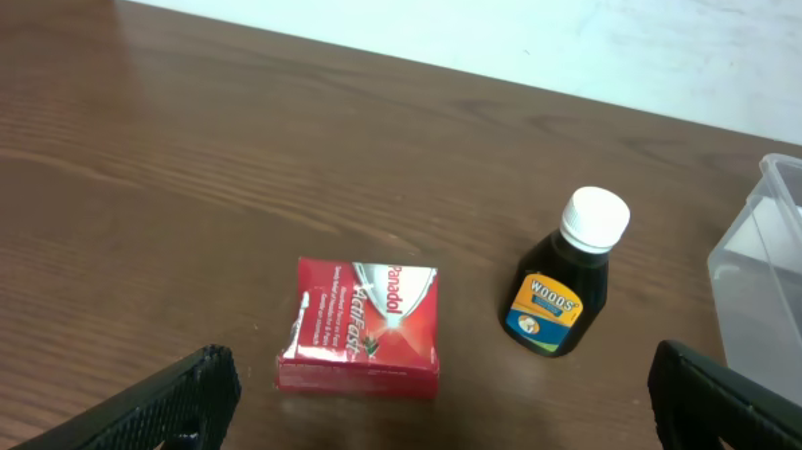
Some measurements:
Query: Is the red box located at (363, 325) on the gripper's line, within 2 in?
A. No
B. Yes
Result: A
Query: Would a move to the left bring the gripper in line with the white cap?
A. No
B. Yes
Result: A
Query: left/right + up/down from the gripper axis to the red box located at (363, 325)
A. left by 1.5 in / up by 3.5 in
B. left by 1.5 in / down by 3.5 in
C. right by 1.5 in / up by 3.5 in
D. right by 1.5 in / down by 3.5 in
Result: B
